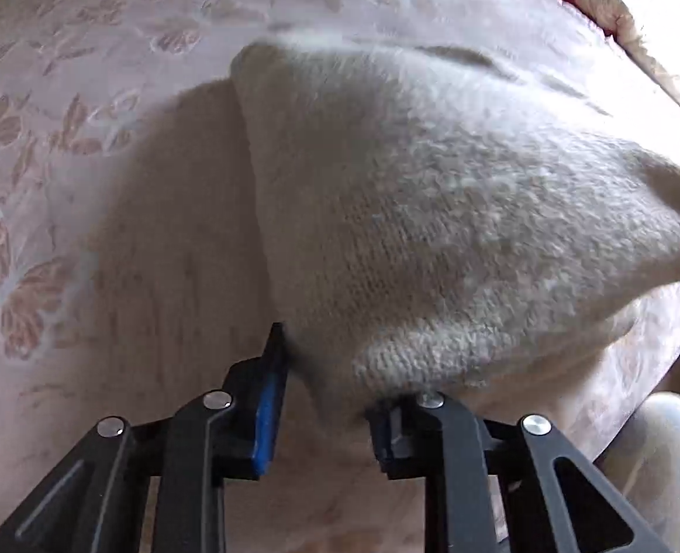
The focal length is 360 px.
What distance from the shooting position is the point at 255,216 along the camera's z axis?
0.642ft

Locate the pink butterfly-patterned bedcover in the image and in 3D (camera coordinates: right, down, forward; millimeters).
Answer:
(31, 163), at (-231, -78, 188)

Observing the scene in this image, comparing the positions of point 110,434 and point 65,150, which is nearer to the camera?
point 110,434

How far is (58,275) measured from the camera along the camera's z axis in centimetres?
16.1

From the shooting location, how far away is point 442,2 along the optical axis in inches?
17.55

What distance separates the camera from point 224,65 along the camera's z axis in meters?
0.27

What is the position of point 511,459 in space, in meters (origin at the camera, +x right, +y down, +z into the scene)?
(0.040, 0.043, 0.070)

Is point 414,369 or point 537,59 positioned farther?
point 537,59

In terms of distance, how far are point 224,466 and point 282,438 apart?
0.283 feet

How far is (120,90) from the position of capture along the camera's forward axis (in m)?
0.23

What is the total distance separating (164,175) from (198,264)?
7.0 centimetres

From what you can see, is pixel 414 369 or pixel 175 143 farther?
pixel 175 143

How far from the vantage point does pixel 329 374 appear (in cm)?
10.1

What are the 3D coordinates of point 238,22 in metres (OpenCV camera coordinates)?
(-0.107, -0.269, 0.305)

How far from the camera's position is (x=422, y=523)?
14.4 centimetres

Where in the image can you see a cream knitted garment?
(441, 210)

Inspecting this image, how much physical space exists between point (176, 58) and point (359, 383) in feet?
1.05

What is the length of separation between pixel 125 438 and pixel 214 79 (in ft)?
0.92

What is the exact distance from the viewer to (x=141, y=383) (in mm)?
148
